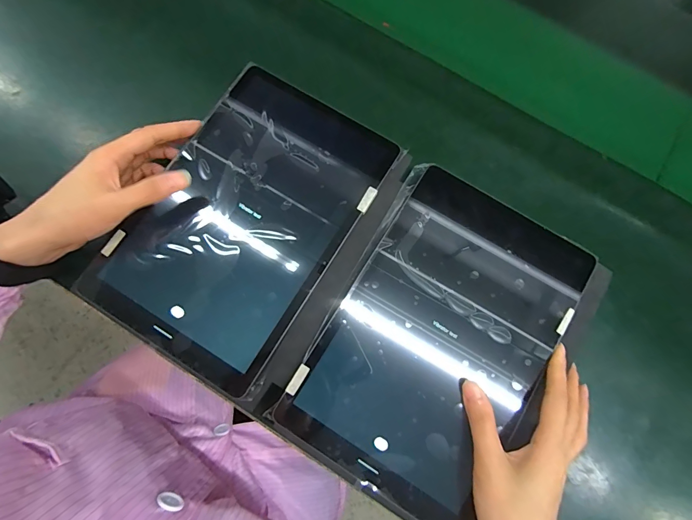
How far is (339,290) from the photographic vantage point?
297 millimetres

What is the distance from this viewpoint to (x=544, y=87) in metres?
0.370

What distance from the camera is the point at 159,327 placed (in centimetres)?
28.4

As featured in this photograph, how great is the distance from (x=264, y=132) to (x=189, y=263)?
5.24 inches

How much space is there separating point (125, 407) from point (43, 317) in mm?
987

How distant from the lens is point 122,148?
0.283 m

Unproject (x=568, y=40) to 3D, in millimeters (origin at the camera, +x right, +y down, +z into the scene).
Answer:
(240, -237, 385)

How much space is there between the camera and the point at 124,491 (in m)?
0.239

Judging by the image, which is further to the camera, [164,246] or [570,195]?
[570,195]

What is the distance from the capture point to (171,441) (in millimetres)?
325

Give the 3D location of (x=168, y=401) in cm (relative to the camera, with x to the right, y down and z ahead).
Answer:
(-22.3, 17.7, 44.5)

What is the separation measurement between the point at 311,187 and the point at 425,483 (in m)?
0.252

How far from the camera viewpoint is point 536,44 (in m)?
0.380

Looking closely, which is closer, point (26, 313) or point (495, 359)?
point (495, 359)

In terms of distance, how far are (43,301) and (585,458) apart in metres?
1.314

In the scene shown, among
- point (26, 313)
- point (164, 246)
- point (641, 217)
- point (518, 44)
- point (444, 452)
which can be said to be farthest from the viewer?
point (26, 313)

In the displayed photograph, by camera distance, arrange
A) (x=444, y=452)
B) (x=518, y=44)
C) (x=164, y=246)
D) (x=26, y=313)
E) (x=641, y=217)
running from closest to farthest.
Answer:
(x=444, y=452)
(x=164, y=246)
(x=641, y=217)
(x=518, y=44)
(x=26, y=313)

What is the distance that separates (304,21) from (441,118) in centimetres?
18.2

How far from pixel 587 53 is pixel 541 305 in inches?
11.59

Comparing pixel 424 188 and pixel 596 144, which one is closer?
pixel 424 188

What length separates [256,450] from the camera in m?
0.428

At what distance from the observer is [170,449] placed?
31.7 centimetres

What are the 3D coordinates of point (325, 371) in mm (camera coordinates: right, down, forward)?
(-16, 88, 282)
